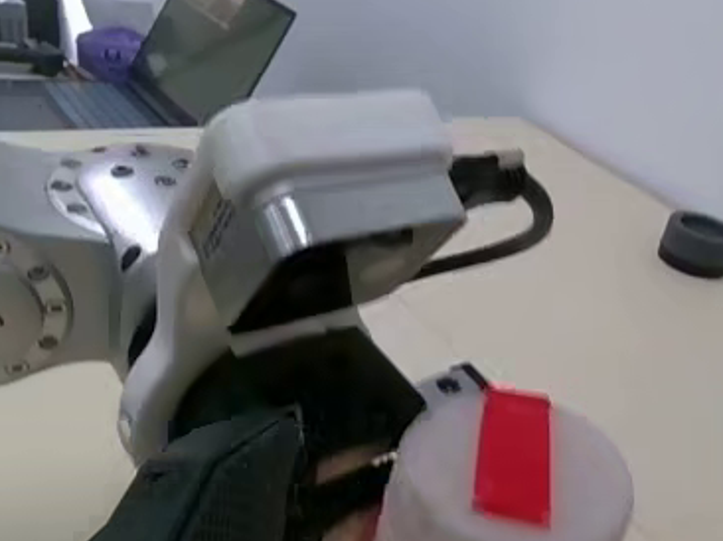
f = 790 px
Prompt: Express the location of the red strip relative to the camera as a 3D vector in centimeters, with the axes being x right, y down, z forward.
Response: (0.6, 1.5, 11.3)

